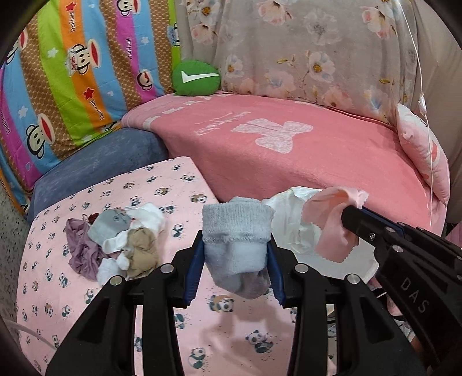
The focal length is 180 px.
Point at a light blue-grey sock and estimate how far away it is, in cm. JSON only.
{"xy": [236, 230], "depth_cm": 9.6}
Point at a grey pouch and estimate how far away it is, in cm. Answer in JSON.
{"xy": [111, 222], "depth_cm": 25.8}
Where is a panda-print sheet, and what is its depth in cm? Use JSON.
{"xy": [228, 334], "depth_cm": 17.5}
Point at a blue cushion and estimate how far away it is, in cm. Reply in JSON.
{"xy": [127, 149], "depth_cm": 66.2}
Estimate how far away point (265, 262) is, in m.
0.09
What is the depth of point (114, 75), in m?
0.67
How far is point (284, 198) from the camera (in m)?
0.36
